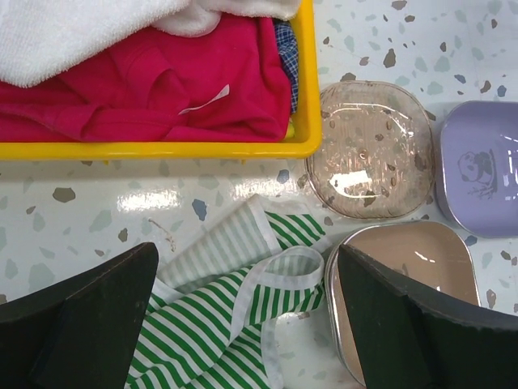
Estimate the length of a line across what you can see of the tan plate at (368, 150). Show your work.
Real size ≈ 14.7 cm
Edges: (370, 81), (370, 218)
Apparent size = 218 - 81 = 137 px
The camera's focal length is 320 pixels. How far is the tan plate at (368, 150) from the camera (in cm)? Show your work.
Depth = focal length × real size / apparent size = 320 × 14.7 / 137 = 34.3 cm
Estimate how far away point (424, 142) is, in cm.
35.0
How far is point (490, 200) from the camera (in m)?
0.357
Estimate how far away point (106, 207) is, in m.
0.291
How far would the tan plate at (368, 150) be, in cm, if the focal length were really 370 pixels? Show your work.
Depth = focal length × real size / apparent size = 370 × 14.7 / 137 = 39.7 cm
